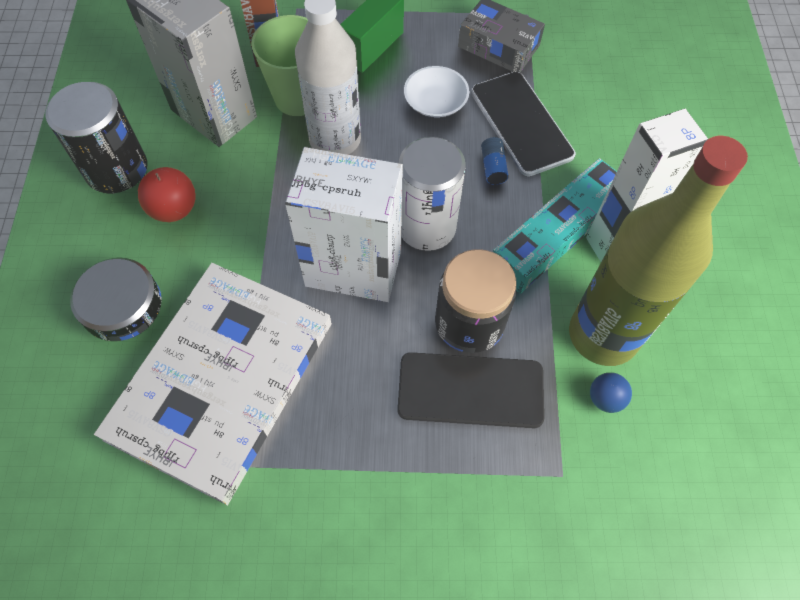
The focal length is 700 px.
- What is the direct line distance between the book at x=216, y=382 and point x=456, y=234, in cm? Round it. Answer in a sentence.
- The 3D distance between the book at x=216, y=382 and point x=456, y=234 comes to 31 cm.
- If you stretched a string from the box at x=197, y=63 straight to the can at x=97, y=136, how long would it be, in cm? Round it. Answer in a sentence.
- distance from the box at x=197, y=63 to the can at x=97, y=136 is roughly 13 cm
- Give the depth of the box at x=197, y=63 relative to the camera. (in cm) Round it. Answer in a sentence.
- Looking through the camera, the box at x=197, y=63 is about 74 cm away.
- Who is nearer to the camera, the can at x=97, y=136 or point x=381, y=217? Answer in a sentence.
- Of the two, the can at x=97, y=136 and point x=381, y=217, the one nearest the camera is point x=381, y=217.
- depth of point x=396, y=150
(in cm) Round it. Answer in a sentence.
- The distance from the camera to point x=396, y=150 is 85 cm.
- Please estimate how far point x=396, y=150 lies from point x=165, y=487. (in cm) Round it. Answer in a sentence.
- The straight-line distance between point x=396, y=150 and point x=165, y=487 is 46 cm.
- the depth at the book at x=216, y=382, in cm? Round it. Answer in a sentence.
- The z-distance from the camera to the book at x=216, y=382 is 69 cm.
